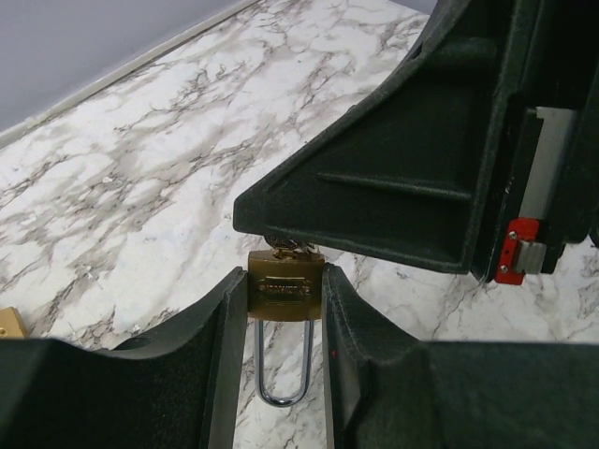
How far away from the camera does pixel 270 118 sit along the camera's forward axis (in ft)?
1.471

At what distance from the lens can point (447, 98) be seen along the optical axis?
4.35 inches

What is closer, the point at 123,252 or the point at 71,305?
the point at 71,305

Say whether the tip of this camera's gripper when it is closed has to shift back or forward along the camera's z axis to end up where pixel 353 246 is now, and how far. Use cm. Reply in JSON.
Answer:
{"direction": "back", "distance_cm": 2.4}

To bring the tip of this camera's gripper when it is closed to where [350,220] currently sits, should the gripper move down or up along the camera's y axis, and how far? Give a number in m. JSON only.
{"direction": "up", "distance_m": 0.022}

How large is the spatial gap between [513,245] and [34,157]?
507 millimetres

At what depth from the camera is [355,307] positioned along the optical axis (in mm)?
97

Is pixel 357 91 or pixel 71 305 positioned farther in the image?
pixel 357 91

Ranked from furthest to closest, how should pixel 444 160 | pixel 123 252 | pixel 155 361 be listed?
pixel 123 252
pixel 444 160
pixel 155 361

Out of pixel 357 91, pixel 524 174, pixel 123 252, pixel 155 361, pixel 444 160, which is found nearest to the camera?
pixel 155 361

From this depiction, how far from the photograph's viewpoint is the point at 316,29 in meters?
0.554

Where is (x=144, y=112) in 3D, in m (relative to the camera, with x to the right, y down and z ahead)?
(-0.202, -0.149, 0.465)

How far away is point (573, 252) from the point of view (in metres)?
0.336

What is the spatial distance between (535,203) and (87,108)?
532 mm

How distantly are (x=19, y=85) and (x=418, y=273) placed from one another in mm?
530

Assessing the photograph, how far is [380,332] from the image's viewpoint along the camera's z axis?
0.254ft

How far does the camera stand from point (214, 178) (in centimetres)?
40.0

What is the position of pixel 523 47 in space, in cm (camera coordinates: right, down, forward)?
(5.7, -4.7, 9.3)

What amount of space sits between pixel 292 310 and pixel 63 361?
0.219 feet

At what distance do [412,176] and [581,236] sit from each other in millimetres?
48

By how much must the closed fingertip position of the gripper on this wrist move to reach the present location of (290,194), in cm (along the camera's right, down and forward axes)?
(0.3, -3.1, -2.2)

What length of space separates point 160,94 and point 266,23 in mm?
212

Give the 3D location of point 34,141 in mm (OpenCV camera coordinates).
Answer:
(-329, -108, 445)

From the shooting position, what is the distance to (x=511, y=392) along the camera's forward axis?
3.2 centimetres

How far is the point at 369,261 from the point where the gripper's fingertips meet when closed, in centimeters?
20.1

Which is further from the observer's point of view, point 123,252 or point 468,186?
point 123,252

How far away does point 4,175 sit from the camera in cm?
41.6
